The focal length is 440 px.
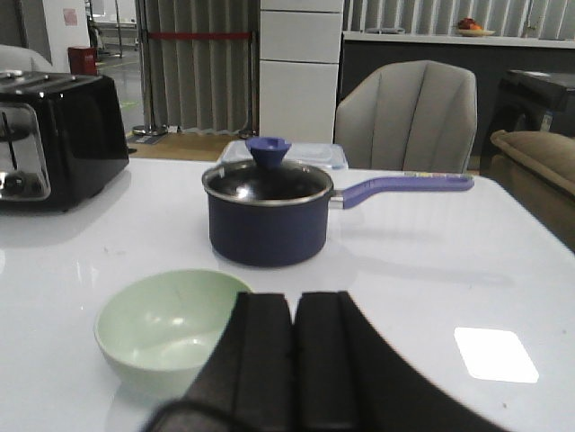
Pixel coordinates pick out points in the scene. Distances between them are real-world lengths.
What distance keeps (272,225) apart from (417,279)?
190mm

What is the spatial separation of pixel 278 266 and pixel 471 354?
0.23 metres

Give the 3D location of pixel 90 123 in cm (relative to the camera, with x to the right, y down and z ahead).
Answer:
(-30.8, -13.0, 70.6)

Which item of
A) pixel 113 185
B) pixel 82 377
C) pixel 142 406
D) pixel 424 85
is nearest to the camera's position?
pixel 142 406

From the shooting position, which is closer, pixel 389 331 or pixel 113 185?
pixel 389 331

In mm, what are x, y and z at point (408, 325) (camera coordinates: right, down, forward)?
(129, 124, 462)

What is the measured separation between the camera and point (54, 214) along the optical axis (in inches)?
26.52

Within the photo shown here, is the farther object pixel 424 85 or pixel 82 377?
pixel 424 85

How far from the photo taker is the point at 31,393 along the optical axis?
0.36 meters

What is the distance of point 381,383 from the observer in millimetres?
79

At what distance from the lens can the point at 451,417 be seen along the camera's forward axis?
7.1 cm

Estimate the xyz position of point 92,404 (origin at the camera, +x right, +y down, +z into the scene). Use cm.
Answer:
(-15.4, 15.9, 35.6)

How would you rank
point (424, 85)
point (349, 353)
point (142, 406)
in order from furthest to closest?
point (424, 85) > point (142, 406) > point (349, 353)

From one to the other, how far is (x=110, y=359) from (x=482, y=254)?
0.49 metres

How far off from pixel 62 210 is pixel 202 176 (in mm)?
244

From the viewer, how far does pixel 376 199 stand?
78.2 cm

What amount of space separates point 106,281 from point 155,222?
0.16 meters

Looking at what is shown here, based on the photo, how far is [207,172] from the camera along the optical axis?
596mm

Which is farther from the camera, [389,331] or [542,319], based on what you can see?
[542,319]

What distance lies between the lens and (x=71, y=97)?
0.66 metres

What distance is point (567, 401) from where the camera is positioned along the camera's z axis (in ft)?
1.23

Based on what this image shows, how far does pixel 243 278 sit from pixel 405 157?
119.3 cm

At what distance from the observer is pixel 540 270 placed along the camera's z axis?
0.58 m
